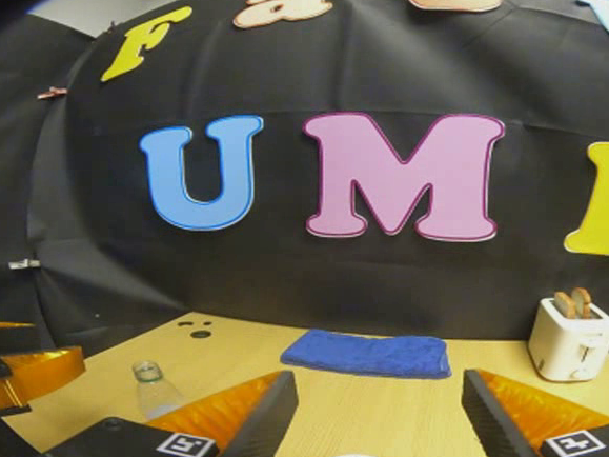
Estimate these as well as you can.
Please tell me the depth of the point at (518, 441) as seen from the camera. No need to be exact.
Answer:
6 cm
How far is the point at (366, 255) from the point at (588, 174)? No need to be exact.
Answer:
51 cm
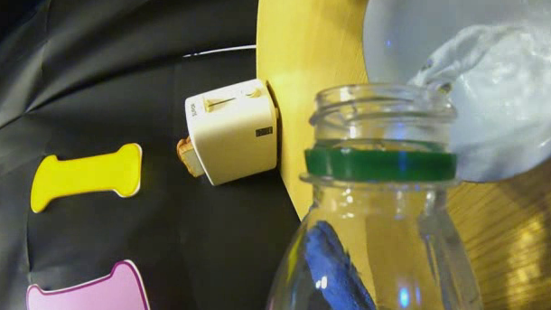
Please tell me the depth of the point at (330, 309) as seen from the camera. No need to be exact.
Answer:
6 cm
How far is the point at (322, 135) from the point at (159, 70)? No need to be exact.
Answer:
92 cm
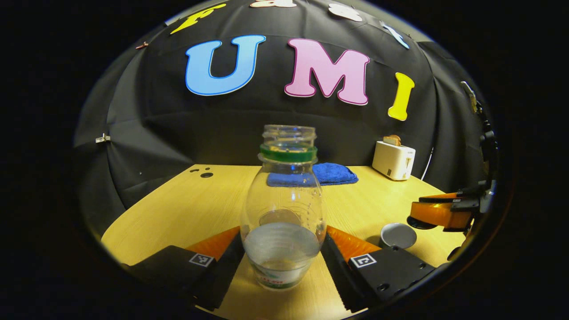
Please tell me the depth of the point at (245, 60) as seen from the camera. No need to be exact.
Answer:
38 cm
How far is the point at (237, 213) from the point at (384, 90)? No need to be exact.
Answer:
82 cm
